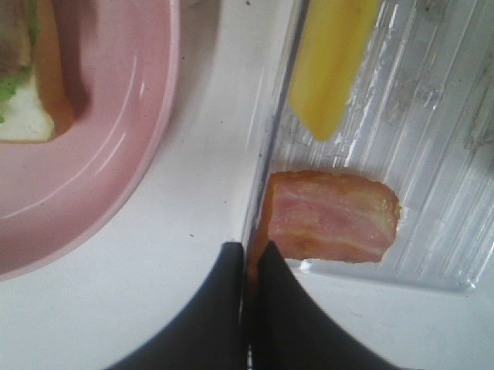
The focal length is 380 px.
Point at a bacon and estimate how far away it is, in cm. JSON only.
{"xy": [326, 216], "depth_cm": 17.0}
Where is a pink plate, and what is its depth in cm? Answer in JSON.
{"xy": [64, 185], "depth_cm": 16.2}
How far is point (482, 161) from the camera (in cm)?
17.0
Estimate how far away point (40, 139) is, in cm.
13.3
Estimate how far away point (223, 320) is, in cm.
7.5
